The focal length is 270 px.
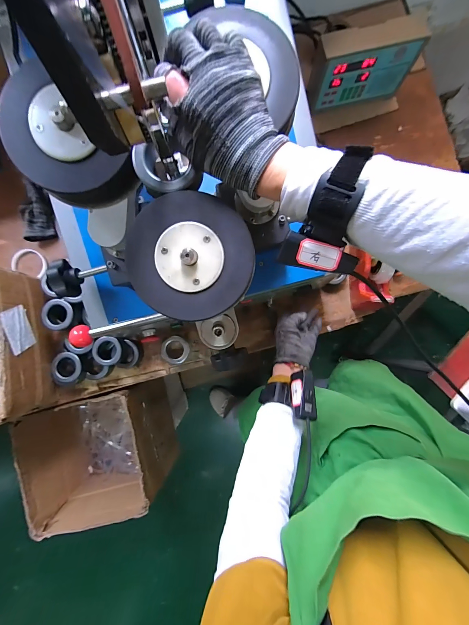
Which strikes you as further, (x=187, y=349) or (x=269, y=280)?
(x=187, y=349)

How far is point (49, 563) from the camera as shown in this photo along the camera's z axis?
5.041 feet

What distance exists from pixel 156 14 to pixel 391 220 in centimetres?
41.8

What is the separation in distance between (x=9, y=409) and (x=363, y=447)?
0.637m

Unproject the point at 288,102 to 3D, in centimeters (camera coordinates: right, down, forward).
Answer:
(5.5, -21.3, 27.4)

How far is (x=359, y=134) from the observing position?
0.702m

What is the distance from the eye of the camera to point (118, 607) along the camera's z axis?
1.618 metres

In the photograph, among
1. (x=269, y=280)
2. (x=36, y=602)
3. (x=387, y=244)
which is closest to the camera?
(x=387, y=244)

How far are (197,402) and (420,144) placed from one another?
1216 millimetres

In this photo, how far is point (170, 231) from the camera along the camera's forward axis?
10.95 inches

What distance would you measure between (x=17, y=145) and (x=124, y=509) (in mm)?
792

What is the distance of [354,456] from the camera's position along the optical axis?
38.8 cm

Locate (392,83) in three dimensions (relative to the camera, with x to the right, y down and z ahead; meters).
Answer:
(0.379, -0.548, 0.644)

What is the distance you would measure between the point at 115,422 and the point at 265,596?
2.728 feet

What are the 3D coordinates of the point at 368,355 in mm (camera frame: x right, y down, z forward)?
(584, 188, 1180)

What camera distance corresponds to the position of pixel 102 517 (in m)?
0.696

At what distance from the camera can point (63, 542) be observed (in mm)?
1595

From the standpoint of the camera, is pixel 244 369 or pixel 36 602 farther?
pixel 36 602

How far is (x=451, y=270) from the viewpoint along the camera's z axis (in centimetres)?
18.2

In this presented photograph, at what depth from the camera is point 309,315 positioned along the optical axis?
1.805 feet

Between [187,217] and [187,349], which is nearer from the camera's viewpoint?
[187,217]

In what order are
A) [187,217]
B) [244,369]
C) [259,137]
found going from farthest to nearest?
1. [244,369]
2. [187,217]
3. [259,137]

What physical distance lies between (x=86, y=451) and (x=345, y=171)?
1.088 metres
